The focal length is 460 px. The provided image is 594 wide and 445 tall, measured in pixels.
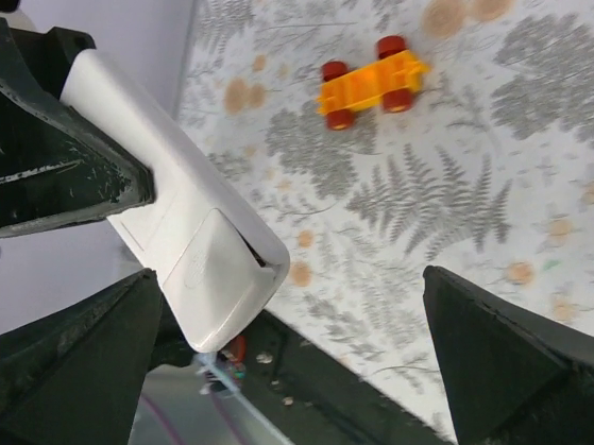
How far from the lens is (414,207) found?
40.7cm

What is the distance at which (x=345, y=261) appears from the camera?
46.0 cm

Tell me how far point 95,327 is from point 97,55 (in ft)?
0.45

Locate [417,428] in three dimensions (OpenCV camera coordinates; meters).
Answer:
(0.106, 0.182, 0.405)

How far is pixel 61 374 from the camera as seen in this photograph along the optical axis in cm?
8.6

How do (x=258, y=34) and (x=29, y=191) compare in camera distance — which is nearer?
(x=29, y=191)

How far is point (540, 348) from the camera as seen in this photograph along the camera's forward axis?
0.265 feet

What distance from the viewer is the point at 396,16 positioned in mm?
419

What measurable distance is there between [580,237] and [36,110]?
1.104 ft

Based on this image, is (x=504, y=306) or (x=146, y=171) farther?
(x=146, y=171)

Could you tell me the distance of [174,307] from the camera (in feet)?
0.59

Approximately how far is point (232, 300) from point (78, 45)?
0.17 meters

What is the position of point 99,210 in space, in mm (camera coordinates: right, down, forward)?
(-80, -5, 184)

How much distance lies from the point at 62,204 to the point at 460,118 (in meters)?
0.31

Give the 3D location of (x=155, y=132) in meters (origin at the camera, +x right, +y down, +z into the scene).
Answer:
(-0.054, -0.035, 0.176)

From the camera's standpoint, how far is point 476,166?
1.210ft

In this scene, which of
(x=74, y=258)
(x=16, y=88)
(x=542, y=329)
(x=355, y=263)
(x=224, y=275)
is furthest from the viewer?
(x=74, y=258)

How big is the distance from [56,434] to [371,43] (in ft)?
1.40

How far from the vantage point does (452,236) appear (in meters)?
0.38

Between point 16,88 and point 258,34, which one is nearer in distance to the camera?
point 16,88

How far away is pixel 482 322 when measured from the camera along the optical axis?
103 millimetres

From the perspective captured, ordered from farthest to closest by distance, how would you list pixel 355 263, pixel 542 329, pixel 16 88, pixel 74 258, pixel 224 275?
1. pixel 74 258
2. pixel 355 263
3. pixel 16 88
4. pixel 224 275
5. pixel 542 329

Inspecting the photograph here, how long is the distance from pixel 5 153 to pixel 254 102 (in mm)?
381
